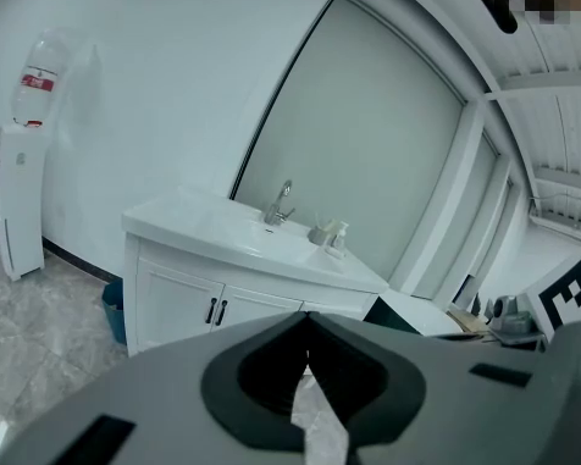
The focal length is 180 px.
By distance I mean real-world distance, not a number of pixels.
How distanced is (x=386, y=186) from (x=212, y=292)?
1.32 metres

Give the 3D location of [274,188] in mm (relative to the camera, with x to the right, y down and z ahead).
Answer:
(-103, -271, 1114)

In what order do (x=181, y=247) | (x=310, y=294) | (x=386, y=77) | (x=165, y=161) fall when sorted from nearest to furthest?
1. (x=181, y=247)
2. (x=310, y=294)
3. (x=165, y=161)
4. (x=386, y=77)

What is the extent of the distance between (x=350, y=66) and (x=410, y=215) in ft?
4.17

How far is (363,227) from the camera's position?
134.0 centimetres

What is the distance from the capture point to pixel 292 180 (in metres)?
1.12

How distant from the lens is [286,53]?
73.9 centimetres

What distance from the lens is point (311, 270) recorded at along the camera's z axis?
0.61 metres

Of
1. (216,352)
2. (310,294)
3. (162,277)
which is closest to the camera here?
(216,352)

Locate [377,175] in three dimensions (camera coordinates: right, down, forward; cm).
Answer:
(63.7, -42.0, 122.2)

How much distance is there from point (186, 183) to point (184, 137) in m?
0.24

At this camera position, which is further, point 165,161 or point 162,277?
point 165,161

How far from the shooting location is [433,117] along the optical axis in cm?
115.1

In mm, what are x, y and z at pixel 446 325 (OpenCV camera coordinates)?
(1262, 789, 1135)

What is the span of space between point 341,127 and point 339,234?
0.70 metres

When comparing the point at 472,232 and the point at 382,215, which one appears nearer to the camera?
the point at 382,215

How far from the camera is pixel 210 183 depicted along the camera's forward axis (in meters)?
0.90

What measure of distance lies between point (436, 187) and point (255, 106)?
164.0 centimetres

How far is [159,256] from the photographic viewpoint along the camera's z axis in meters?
0.50

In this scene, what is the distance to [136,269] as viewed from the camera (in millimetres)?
496

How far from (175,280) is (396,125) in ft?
5.27

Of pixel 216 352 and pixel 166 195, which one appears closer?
pixel 216 352

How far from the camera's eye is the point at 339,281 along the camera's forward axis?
0.66 meters
